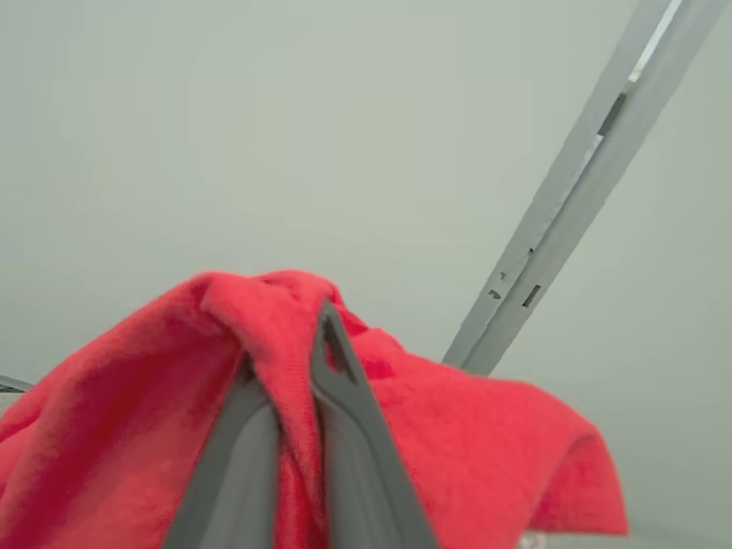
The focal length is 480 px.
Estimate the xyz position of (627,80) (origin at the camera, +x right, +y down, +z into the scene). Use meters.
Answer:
(0.283, -0.213, 0.572)

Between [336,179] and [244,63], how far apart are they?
0.552ft

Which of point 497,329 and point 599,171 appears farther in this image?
point 497,329

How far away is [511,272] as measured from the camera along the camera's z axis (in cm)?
65.5

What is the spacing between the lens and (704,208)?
63.1 centimetres

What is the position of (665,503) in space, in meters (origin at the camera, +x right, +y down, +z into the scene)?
(0.498, 0.385, 0.859)

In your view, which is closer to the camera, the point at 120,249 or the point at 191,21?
the point at 191,21

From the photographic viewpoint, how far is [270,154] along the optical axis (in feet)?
1.856

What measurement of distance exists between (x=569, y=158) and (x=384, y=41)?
0.253m

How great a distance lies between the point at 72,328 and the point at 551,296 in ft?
2.246

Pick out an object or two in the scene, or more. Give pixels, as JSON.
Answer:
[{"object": "red garment", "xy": [70, 497]}]

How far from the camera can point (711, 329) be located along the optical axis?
0.707 meters

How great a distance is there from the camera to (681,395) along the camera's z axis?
75.4cm

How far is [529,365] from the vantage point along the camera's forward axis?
720 millimetres

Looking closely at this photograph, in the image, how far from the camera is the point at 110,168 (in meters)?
0.558

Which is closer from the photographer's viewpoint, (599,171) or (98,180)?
(98,180)

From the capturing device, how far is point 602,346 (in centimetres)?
71.0

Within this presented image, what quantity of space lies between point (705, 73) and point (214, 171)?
0.552m
